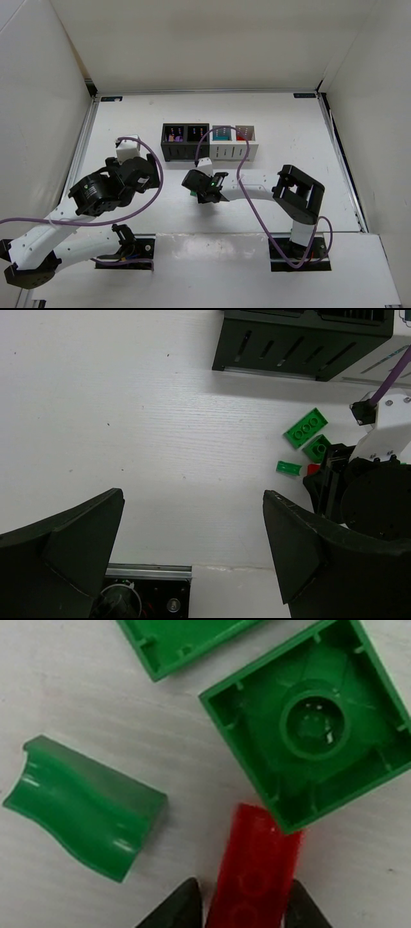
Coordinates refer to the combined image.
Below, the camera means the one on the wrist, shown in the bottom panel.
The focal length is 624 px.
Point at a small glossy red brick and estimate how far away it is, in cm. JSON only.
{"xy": [252, 878], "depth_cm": 13.7}
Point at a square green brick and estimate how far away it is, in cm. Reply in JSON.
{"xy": [313, 720], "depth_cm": 11.8}
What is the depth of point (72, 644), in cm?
13.3
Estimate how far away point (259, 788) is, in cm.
11.8
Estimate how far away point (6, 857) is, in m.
0.150
